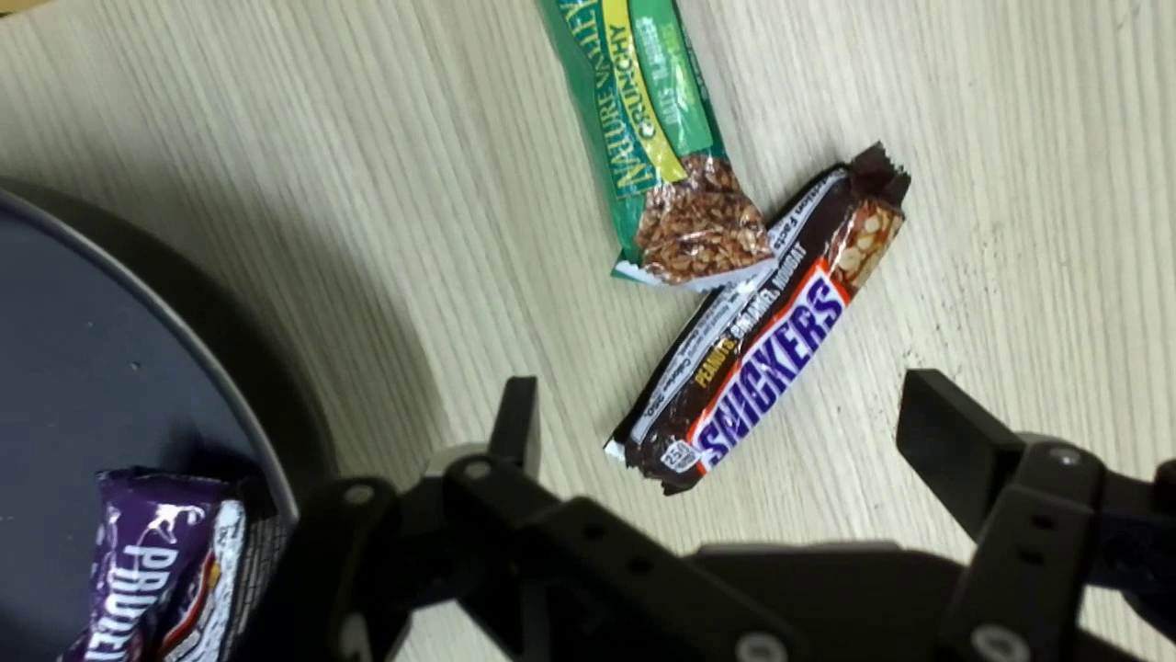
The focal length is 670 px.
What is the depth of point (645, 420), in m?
0.236
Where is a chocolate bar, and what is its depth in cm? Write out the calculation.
Position in the image: (757, 329)
Opposite edges: (646, 476), (888, 157)
Apparent size = √((888 − 646)² + (476 − 157)²) = 400 px
Real size ≈ 13.3 cm
Distance = focal length × real size ÷ apparent size = 670 × 13.3 ÷ 400 = 22.3 cm
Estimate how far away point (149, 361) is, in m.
0.264
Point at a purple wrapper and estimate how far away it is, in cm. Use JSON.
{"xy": [161, 507], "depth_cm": 24.9}
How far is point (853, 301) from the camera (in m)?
0.244
